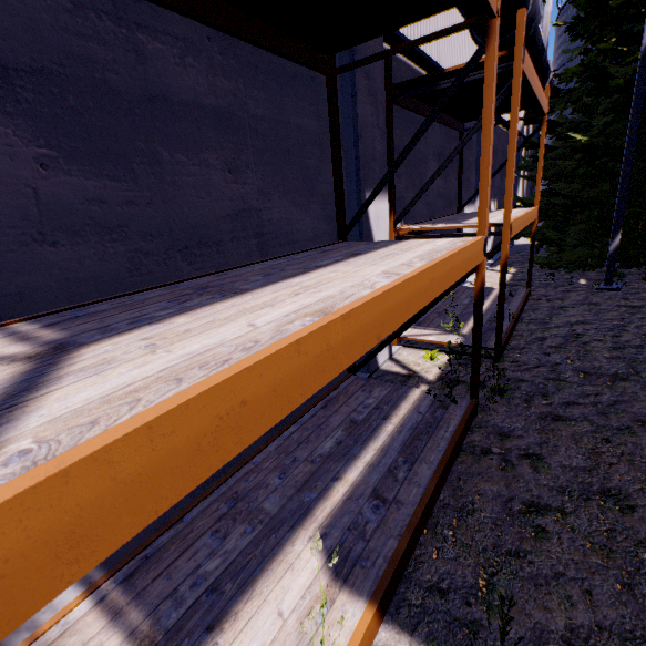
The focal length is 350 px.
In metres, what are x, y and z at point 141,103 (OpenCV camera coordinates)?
(-1.34, -1.62, 2.61)

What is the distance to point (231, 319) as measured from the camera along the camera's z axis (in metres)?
1.70

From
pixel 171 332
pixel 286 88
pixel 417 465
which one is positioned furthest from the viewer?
pixel 286 88

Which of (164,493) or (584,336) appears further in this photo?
(584,336)

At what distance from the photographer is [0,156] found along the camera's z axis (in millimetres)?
1997

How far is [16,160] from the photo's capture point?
2.05 meters

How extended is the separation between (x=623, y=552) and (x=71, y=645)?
13.0ft

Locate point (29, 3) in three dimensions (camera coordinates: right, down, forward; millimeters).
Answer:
(-1700, -1845, 2042)

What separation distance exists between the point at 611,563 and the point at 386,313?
268 centimetres

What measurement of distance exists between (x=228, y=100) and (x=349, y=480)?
3724mm

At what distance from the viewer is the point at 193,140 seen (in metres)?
3.00

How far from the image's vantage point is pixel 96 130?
2.39 m

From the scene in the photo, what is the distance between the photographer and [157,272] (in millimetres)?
2846

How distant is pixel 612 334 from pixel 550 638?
618 centimetres

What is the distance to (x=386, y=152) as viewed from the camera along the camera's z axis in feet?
18.1

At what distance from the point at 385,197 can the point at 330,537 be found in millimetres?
4746

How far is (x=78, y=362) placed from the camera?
1.32 m

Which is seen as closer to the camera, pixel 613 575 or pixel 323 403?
pixel 613 575

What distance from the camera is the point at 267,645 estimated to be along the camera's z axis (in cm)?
213

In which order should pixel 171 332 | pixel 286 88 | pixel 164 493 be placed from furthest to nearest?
pixel 286 88, pixel 171 332, pixel 164 493

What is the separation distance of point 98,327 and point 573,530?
3.81 m

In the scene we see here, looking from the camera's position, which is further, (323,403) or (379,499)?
(323,403)

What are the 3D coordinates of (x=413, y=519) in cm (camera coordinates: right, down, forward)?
(74, 160, 289)
